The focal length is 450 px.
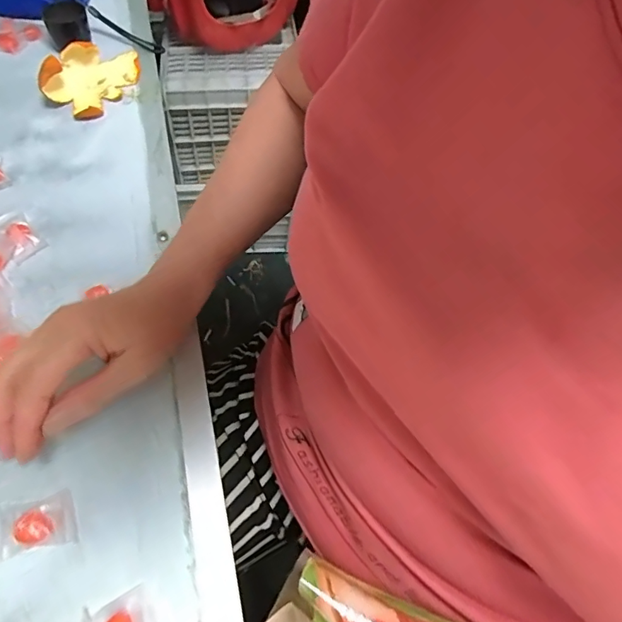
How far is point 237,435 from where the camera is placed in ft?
1.37

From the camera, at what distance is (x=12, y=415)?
0.886ft

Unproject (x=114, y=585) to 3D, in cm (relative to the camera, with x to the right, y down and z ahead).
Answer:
(-12.7, 17.2, 30.4)

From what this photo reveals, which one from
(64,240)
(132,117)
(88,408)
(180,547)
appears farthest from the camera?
(132,117)

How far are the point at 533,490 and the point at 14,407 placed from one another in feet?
0.90

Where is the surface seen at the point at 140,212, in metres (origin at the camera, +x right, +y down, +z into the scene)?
(-0.179, -0.103, 0.447)

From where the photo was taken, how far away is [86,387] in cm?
28.3

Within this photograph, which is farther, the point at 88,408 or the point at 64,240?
the point at 64,240

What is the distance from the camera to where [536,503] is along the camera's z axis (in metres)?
0.19

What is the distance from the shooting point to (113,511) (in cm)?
32.0

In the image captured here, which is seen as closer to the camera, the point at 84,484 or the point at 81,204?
the point at 84,484

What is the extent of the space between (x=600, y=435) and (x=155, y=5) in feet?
3.28

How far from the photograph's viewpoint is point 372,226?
213 millimetres

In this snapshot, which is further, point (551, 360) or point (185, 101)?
point (185, 101)

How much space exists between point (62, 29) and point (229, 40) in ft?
1.09

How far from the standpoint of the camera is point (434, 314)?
0.675 feet

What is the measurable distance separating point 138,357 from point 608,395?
250 millimetres

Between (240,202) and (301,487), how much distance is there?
0.22 metres

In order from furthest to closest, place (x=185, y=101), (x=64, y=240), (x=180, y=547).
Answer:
(x=185, y=101)
(x=64, y=240)
(x=180, y=547)

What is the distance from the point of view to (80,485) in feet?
1.05

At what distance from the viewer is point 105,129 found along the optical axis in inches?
19.25

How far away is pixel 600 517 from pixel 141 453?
0.27m

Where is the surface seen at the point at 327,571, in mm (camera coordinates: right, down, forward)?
(8, 151, 293)
